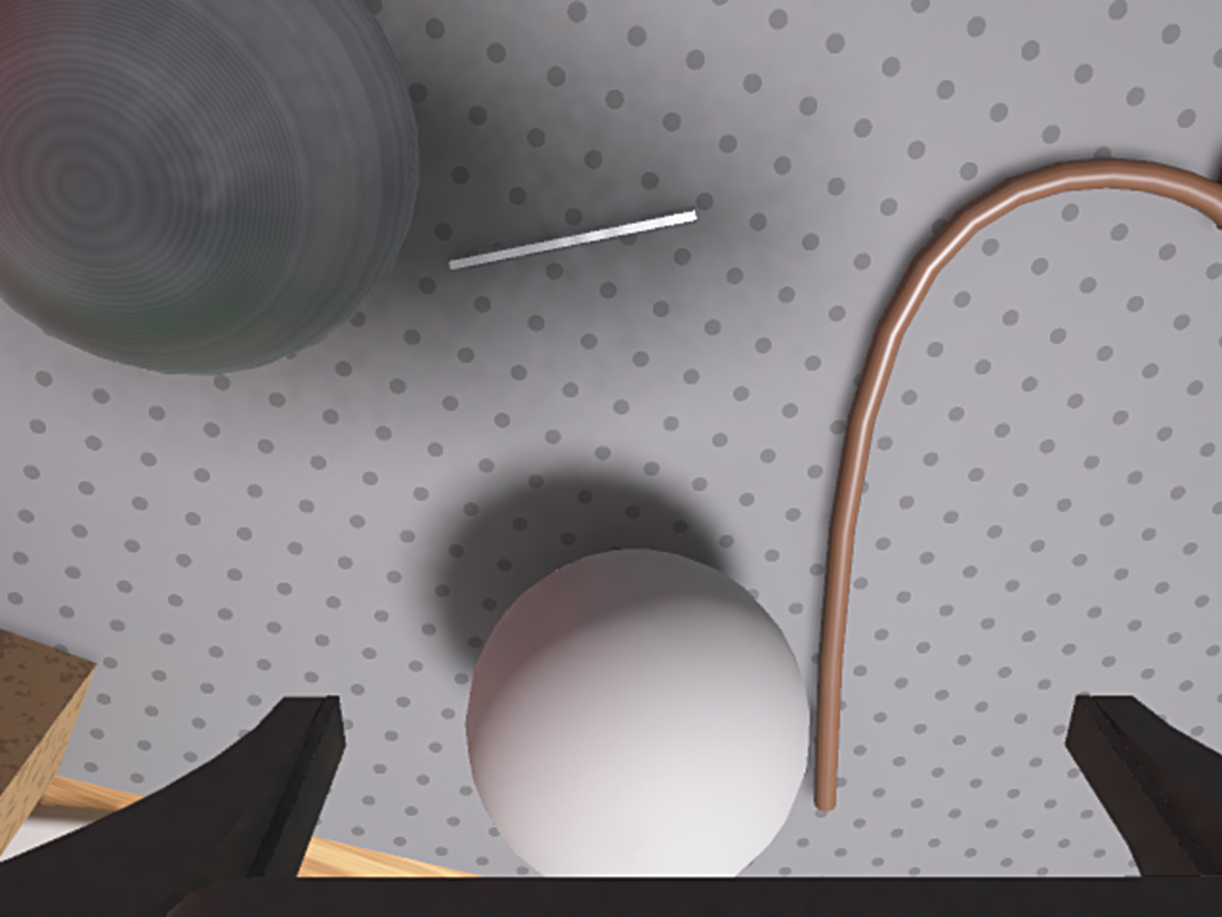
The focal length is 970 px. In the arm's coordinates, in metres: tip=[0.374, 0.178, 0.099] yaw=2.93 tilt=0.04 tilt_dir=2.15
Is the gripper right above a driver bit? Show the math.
Driver bit: pixel (573, 237)
Spot straight below the gripper: (650, 396)
Error right in the picture ≈ -0.015 m
Error up in the picture ≈ 0.033 m
Picture right, in the arm's axes = (cos(yaw), sin(yaw)) = (cos(2.93), sin(2.93)) = (-0.978, 0.210)
Picture up, in the arm's axes = (-sin(yaw), cos(yaw)) = (-0.210, -0.978)
Move = error right * picture right + error up * picture up = -0.015 * (-0.978, 0.210) + 0.033 * (-0.210, -0.978) = (0.008, -0.035) m
Target = tip + move = (0.374, 0.178) + (0.008, -0.035) = (0.382, 0.143) m
Length of the move = sqrt(0.008^2 + (-0.035)^2) = 0.036 m
Lined up (within 0.02 m)? 0.036 >= 0.02, so no
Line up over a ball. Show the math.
Ball: pixel (636, 721)
Spot straight below the gripper: (650, 396)
Error right in the picture ≈ -0.006 m
Error up in the picture ≈ -0.034 m
Picture right, in the arm's axes = (cos(yaw), sin(yaw)) = (cos(2.93), sin(2.93)) = (-0.978, 0.210)
Picture up, in the arm's axes = (-sin(yaw), cos(yaw)) = (-0.210, -0.978)
Move = error right * picture right + error up * picture up = -0.006 * (-0.978, 0.210) + (-0.034) * (-0.210, -0.978) = (0.013, 0.032) m
Target = tip + move = (0.374, 0.178) + (0.013, 0.032) = (0.387, 0.210) m
Length of the move = sqrt(0.013^2 + 0.032^2) = 0.035 m
Lined up before moving (within 0.02 m)? 0.035 >= 0.02, so no
